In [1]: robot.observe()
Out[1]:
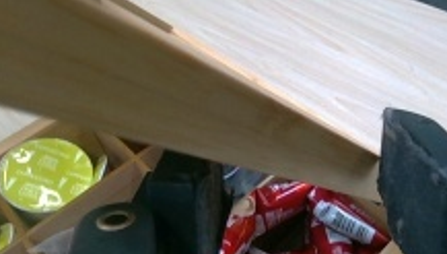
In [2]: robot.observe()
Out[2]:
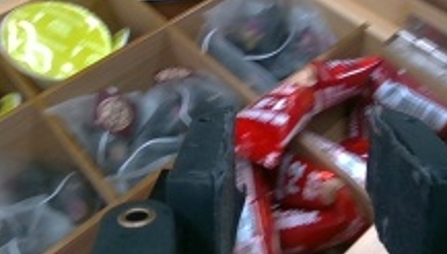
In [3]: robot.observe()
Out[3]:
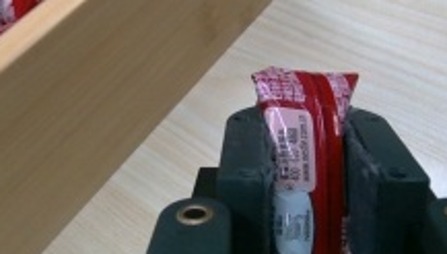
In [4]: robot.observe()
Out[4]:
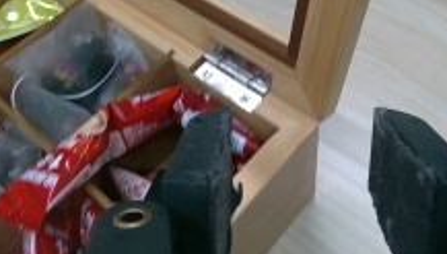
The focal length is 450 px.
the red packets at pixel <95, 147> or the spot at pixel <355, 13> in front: the spot at pixel <355, 13>
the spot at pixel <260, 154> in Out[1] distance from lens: 79 mm
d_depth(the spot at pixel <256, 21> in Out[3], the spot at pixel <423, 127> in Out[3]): 49 mm
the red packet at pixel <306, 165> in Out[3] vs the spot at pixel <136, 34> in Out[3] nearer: the red packet at pixel <306, 165> in Out[3]
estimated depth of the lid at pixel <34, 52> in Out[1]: 45 mm
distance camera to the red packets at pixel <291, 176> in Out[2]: 176 mm
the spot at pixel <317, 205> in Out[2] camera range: 166 mm
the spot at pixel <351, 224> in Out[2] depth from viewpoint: 158 mm
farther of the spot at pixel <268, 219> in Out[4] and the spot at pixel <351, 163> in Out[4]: the spot at pixel <351, 163> in Out[4]
